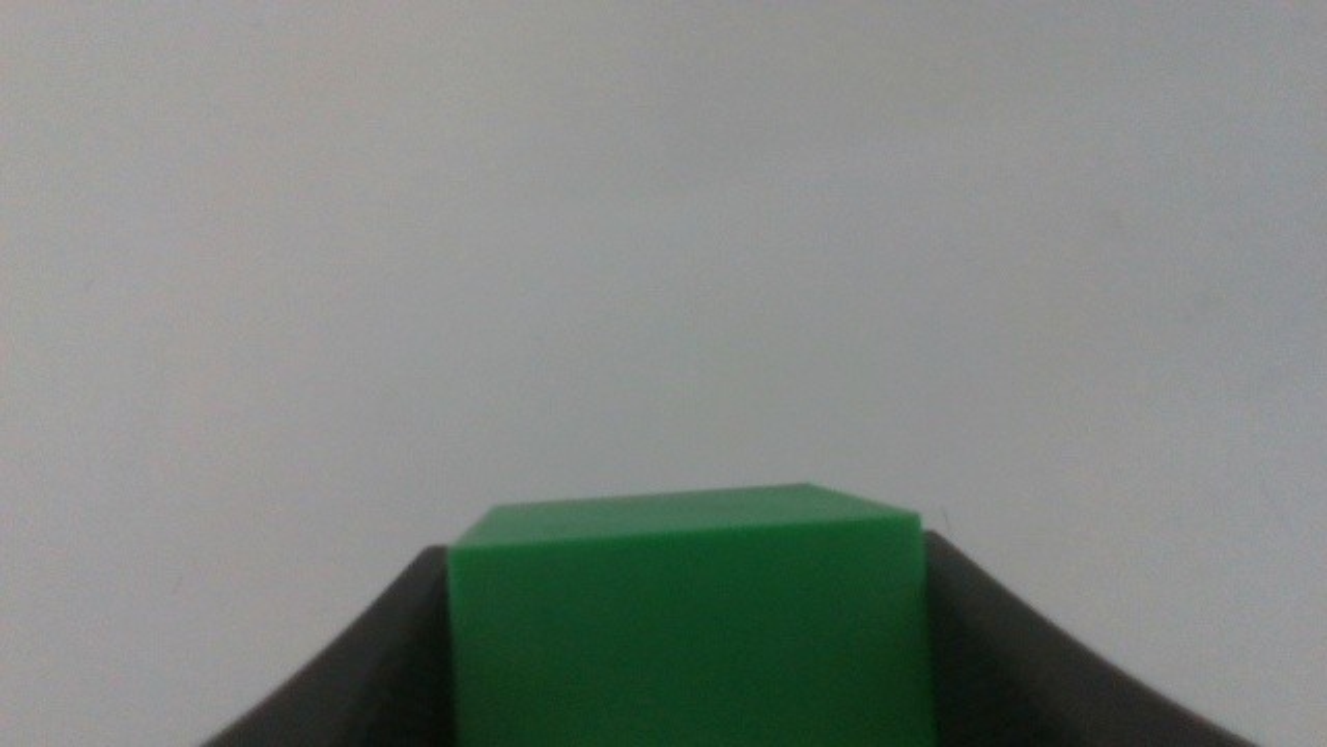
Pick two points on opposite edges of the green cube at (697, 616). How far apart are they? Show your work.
Physical size ≈ 5.1 cm
Edges: (453, 616), (923, 616)
Size in the image = 923 − 453 = 470 px
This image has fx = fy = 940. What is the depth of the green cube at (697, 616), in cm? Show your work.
Depth = focal length × physical size / size in the image = 940 × 5.1 / 470 = 10.2 cm
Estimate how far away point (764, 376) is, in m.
0.284
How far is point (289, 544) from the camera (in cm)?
26.2
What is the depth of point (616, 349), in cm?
28.0
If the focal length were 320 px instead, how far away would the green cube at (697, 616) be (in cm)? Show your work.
Depth = focal length × physical size / size in the image = 320 × 5.1 / 470 = 3.5 cm
